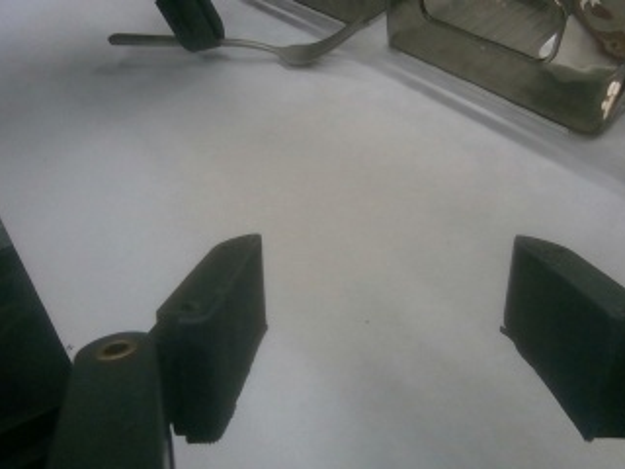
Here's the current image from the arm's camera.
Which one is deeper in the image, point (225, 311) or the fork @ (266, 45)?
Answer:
The fork @ (266, 45)
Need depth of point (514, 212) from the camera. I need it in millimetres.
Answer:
193 mm
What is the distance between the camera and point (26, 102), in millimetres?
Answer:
318 mm
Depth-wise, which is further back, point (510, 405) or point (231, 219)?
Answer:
Point (231, 219)
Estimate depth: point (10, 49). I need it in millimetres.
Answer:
368 mm
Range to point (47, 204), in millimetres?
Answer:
252 mm
